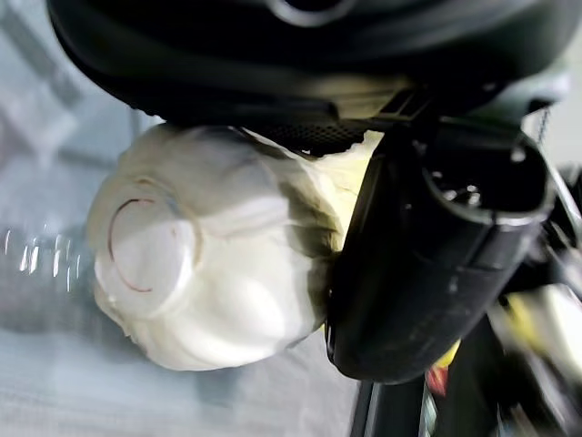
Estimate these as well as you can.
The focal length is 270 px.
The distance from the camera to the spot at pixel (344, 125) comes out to 66 mm.
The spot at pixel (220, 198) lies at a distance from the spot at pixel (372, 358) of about 55 mm.
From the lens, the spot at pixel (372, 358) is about 70 mm away.
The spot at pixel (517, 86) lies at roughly 49 mm from the camera.
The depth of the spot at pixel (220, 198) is 65 mm.
